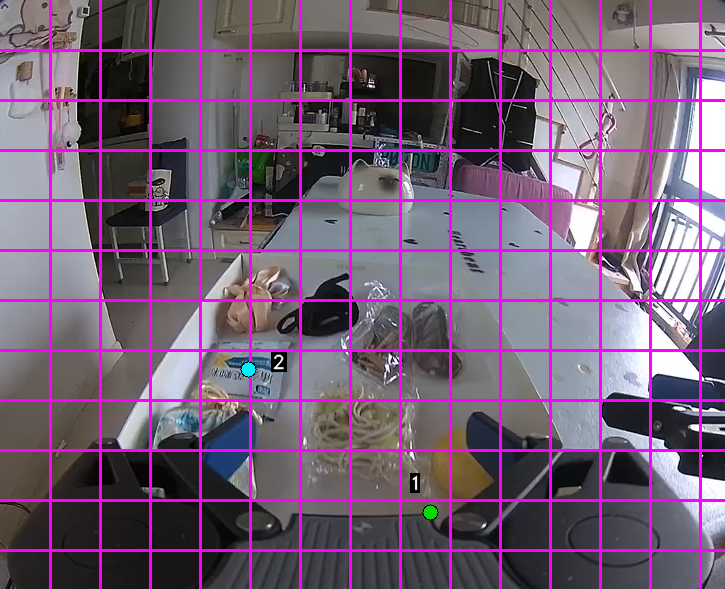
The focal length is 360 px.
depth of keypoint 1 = 0.19 m
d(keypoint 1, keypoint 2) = 0.18 m
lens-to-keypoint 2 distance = 0.28 m
